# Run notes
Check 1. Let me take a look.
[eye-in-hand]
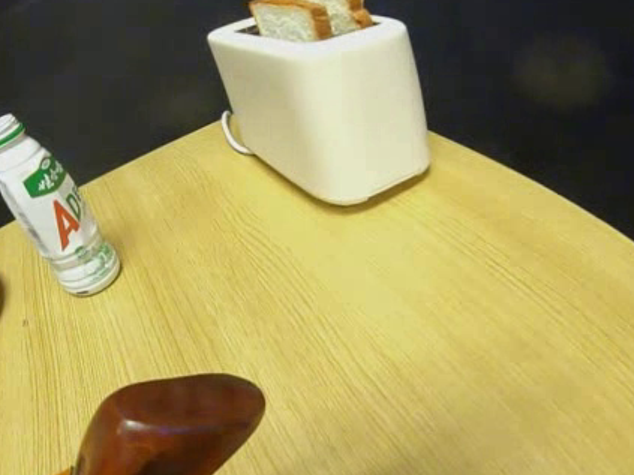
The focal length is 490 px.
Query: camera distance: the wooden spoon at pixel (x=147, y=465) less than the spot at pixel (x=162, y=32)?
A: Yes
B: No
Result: A
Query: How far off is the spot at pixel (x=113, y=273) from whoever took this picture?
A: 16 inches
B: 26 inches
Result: A
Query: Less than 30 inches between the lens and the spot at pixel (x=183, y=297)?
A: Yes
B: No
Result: A
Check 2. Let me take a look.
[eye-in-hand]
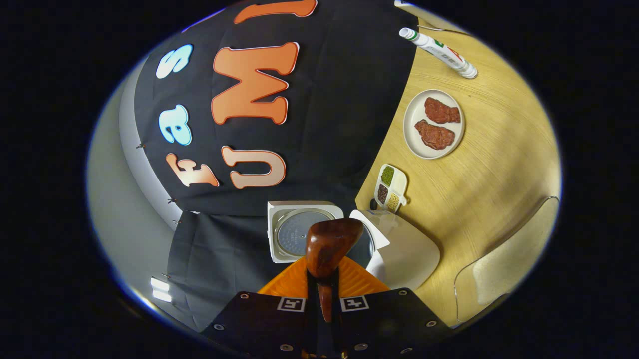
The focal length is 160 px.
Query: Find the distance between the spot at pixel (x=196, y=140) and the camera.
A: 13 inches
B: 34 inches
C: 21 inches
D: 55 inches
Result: C
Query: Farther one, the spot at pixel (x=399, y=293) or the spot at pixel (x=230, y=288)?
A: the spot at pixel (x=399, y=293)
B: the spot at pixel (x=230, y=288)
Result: B
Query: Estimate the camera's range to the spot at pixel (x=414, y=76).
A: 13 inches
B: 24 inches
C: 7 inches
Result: A
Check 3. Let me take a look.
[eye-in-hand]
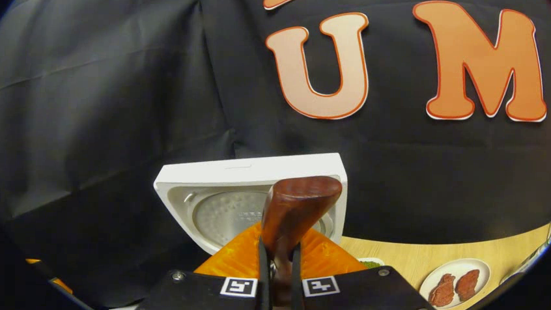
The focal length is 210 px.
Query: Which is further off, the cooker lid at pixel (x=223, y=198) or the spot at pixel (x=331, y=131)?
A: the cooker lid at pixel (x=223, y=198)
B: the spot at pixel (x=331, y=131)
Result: B
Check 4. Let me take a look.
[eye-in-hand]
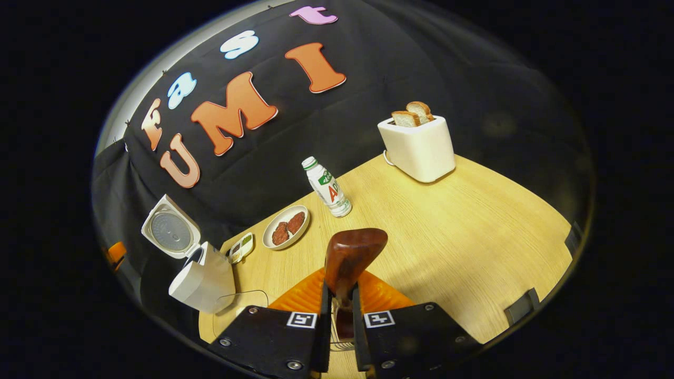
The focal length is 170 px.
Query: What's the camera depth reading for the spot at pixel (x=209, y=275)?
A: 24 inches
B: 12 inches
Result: B
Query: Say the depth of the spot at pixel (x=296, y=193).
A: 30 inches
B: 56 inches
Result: A
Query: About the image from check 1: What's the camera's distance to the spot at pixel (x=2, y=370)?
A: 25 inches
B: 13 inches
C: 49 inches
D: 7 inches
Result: B
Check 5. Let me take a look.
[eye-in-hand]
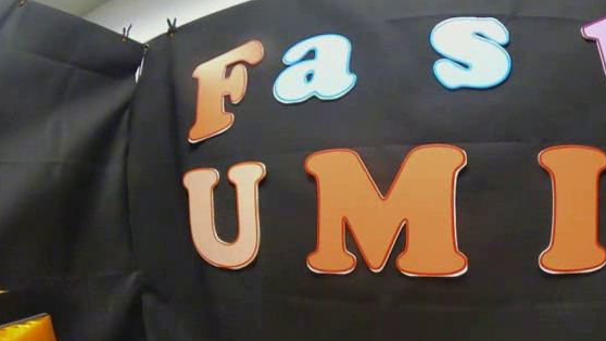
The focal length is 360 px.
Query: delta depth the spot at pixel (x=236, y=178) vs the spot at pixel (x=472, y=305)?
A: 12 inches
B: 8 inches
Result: A
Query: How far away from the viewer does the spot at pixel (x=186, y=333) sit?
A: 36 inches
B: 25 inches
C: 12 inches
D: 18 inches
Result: A
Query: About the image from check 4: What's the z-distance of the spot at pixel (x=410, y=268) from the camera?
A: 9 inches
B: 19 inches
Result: A
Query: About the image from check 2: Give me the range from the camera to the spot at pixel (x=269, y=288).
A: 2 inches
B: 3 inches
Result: B
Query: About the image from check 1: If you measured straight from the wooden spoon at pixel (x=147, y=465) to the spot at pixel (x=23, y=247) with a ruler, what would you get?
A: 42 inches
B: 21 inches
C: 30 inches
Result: B
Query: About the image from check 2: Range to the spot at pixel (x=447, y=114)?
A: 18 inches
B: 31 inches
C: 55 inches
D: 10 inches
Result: D
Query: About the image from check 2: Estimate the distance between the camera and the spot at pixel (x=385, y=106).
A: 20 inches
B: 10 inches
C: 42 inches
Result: A
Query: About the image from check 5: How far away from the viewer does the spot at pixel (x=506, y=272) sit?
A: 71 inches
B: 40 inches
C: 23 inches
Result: C
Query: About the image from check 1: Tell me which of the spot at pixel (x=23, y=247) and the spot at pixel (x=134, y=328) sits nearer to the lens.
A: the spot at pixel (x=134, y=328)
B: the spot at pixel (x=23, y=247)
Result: A
